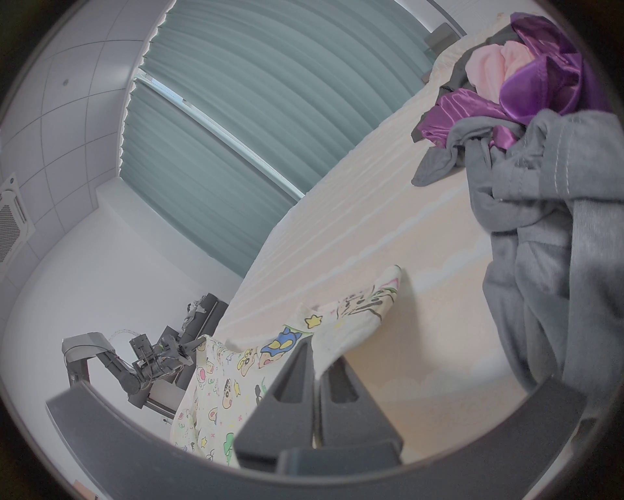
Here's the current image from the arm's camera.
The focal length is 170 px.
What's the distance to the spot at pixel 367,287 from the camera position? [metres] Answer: I'd estimate 0.16 metres.
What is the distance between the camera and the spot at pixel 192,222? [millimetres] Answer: Roughly 1865 millimetres from the viewpoint.
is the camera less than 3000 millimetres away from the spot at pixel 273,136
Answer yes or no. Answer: Yes.
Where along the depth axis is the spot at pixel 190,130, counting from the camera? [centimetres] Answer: Around 117 centimetres.
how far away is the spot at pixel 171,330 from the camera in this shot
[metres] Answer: I'd say 1.43 metres.
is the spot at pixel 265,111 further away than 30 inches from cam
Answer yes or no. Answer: Yes.
